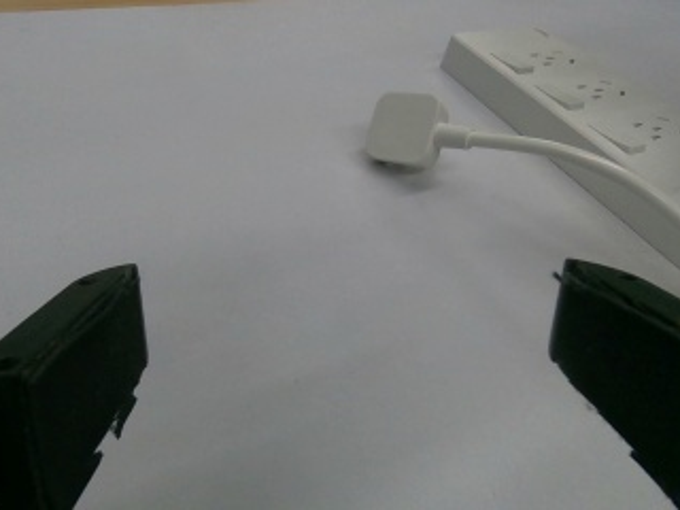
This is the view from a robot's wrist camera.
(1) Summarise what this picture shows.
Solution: Two dark gripper fingers reach over a pale surface where a white plug with a cable lies near a white multi-socket power strip.
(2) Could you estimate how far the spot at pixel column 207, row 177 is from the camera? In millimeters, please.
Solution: 231 mm
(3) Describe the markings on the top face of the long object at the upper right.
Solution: It has groups of small dark socket holes, each beside a raised rectangular switch.
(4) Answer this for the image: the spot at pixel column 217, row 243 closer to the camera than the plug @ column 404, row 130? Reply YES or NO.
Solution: YES
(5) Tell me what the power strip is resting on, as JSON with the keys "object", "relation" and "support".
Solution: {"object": "power strip", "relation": "on", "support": "pale flat surface"}
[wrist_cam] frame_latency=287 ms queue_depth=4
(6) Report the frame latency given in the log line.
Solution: 287 ms
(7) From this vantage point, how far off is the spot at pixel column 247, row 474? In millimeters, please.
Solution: 141 mm
